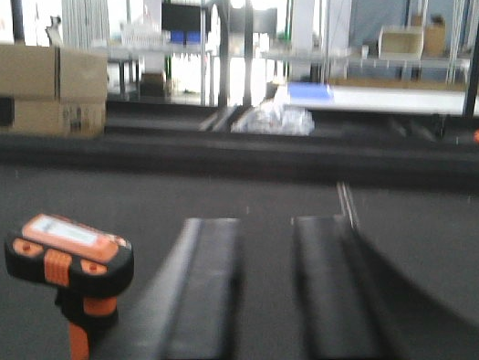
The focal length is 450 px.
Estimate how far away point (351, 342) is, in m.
0.07
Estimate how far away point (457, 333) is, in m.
0.07
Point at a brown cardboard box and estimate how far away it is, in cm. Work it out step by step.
Location: (18, 71)
Endpoints: (36, 99), (40, 47)
Size in pixels = sqrt((40 - 36)^2 + (99 - 47)^2) = 52 px
Real size: about 12.2 cm
Depth = focal length * real size / size in pixels = 450 * 12.2 / 52 = 105.6 cm
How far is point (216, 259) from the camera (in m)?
0.09
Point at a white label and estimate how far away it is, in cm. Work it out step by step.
Location: (48, 225)
Endpoints: (36, 221), (96, 240)
Size in pixels = sqrt((96 - 36)^2 + (240 - 221)^2) = 63 px
Real size: about 5.5 cm
Depth = focal length * real size / size in pixels = 450 * 5.5 / 63 = 39.3 cm
